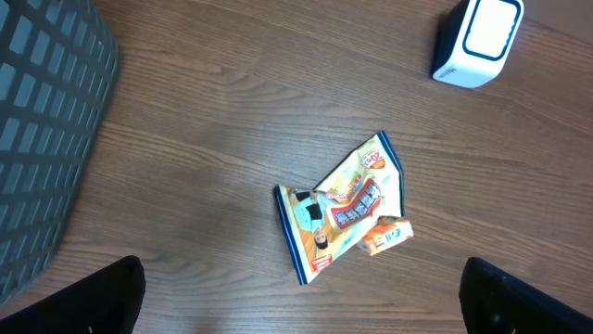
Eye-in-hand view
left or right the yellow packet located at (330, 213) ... Right
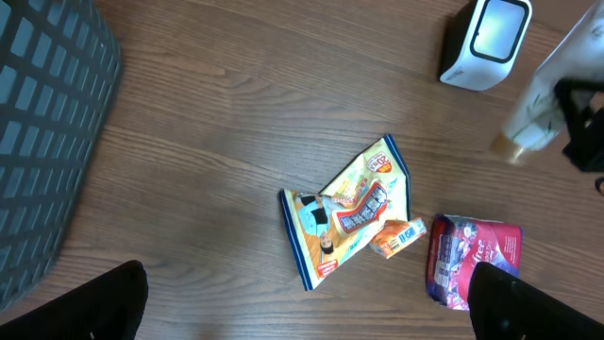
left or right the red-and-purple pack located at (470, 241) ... Right
